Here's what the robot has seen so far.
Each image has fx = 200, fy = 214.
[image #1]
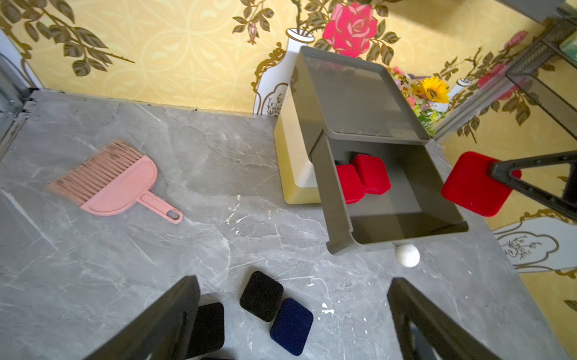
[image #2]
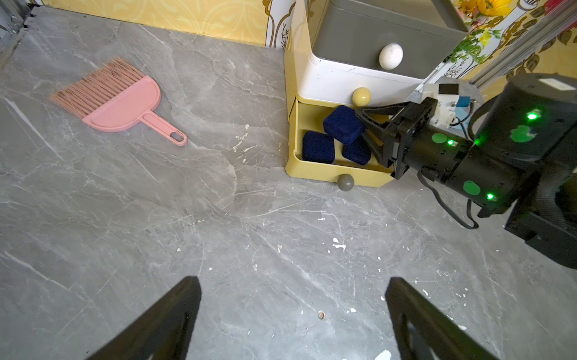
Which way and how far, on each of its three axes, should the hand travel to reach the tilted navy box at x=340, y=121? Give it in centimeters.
right: 8.7 cm, up: 0.7 cm, forward: 28.9 cm

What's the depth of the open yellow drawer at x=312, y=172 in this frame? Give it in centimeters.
approx. 34.3 cm

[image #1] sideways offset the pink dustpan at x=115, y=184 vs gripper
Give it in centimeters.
left: 30.2 cm

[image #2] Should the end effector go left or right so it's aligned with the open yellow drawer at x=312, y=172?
right

